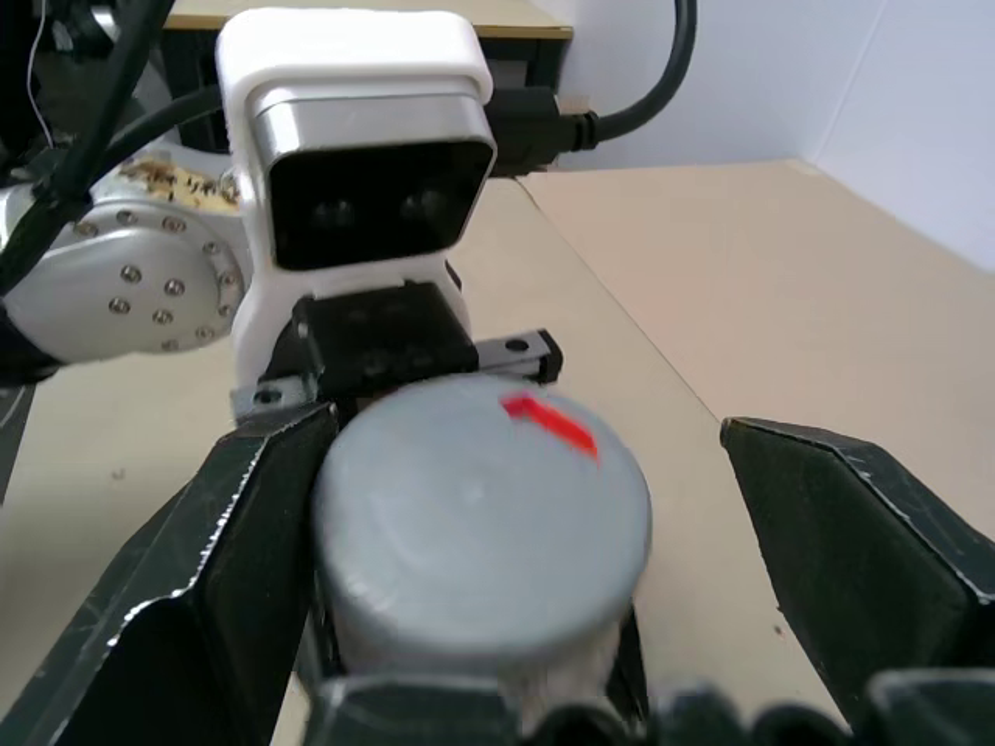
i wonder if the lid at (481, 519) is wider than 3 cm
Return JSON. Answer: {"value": true}
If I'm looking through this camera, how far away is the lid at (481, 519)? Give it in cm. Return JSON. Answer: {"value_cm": 8.3}
